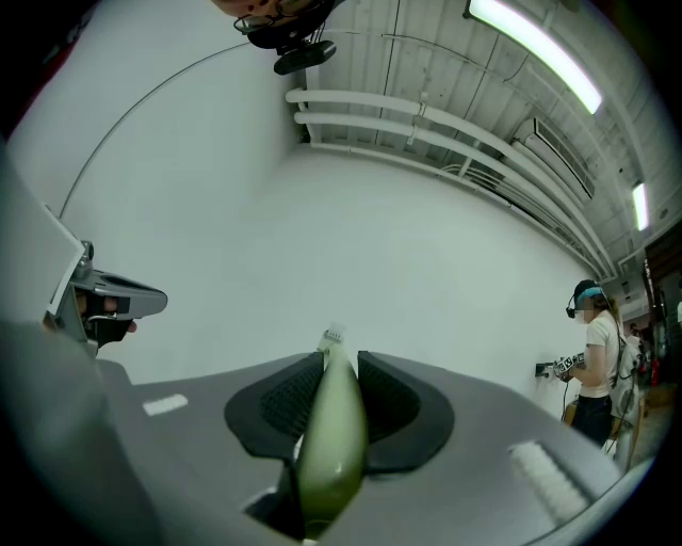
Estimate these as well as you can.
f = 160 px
### Report the point-to-point distance between pixel (348,185) and pixel (410,271). Measure in cm. Number only.
70.6

### Which one is less deep in the scene, pixel (467,331) or pixel (466,189)?
pixel (467,331)

### distance from camera to pixel (363,338) (cm)? Number only.
65.6

### Which has the larger depth value, pixel (348,185) or pixel (429,321)?
pixel (348,185)

### I'd like the distance from the camera to pixel (410,271). Measure in cm. Number only.
78.6

### Estimate depth: pixel (459,343). Measure in cm. Number only.
64.4

### How far is pixel (466,189) located from pixel (429,321) (cm)? Number only.
124.6

### distance pixel (459,343) and pixel (363,338)
Measure in cm. Number only.
48.6

